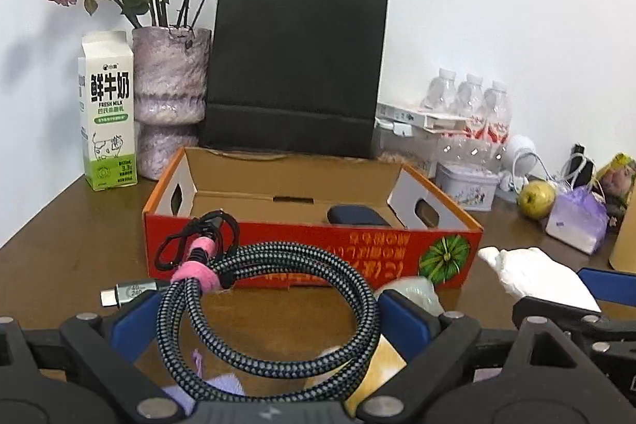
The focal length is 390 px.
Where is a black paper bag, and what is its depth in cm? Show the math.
Position in the image: (294, 67)
Edges: (208, 60), (380, 77)
Size in pixels = sqrt((380 - 208)**2 + (77 - 60)**2) = 173 px
Actual size ~ 25.2 cm
Depth = focal length * actual size / size in pixels = 390 * 25.2 / 173 = 56.8 cm
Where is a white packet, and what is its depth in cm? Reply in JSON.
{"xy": [531, 275], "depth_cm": 16.1}
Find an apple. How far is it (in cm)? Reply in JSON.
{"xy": [537, 199], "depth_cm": 55.2}
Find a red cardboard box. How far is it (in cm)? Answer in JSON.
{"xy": [273, 231], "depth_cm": 32.5}
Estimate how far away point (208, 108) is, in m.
0.555
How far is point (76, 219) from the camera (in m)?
0.447
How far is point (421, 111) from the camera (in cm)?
54.7
